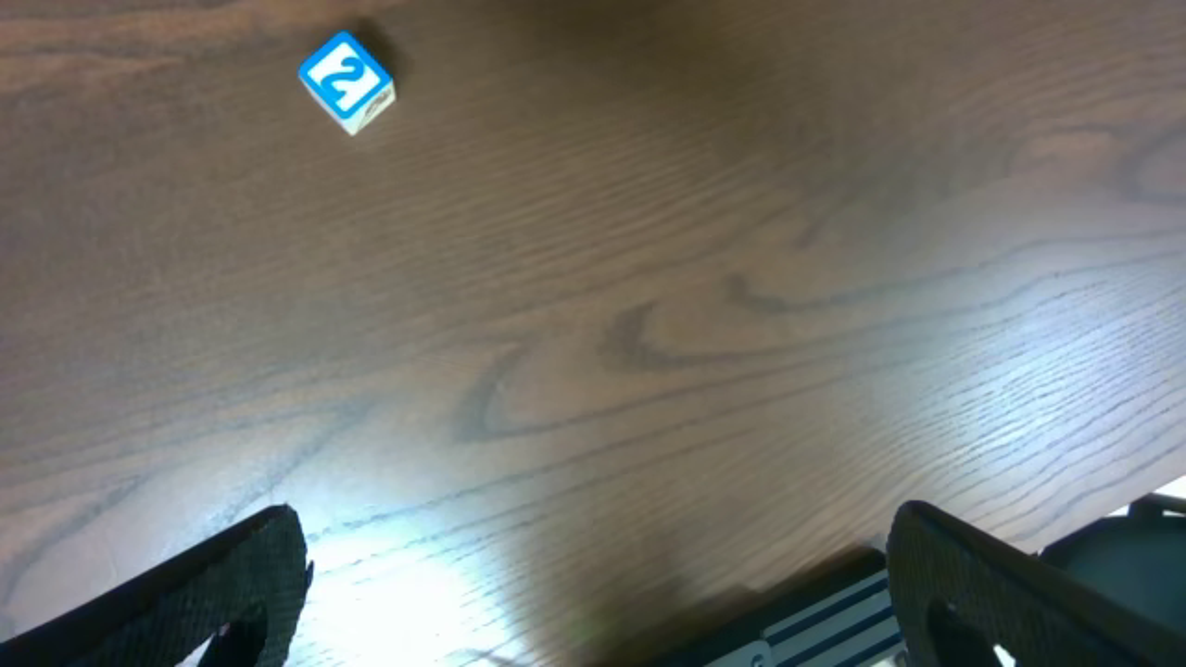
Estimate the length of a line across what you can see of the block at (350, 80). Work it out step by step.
Real span: about 3.0 cm
Edges: (322, 104), (373, 61)
Span in pixels = sqrt((373 - 322)^2 + (104 - 61)^2) = 67 px
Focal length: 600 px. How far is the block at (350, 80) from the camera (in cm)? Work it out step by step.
Distance = focal length * real span / span in pixels = 600 * 3.0 / 67 = 26.9 cm
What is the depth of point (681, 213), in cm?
34.4
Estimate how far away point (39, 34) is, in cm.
26.3
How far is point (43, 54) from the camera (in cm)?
26.4
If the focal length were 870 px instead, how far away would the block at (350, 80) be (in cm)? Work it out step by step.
Distance = focal length * real span / span in pixels = 870 * 3.0 / 67 = 39.0 cm
